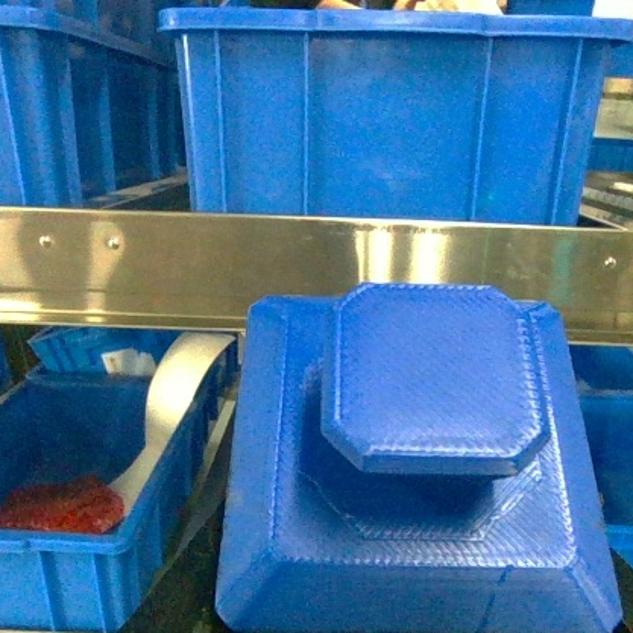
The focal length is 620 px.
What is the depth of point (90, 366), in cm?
118.5
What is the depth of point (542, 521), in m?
0.07
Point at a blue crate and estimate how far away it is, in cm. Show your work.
Pixel: (331, 82)
Endpoints: (184, 108), (594, 121)
Apparent size = √((594 - 184)² + (121 - 108)²) = 410 px
Real size ≈ 31.2 cm
Depth = focal length · real size / apparent size = 620 · 31.2 / 410 = 47.2 cm
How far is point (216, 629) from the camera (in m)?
0.07
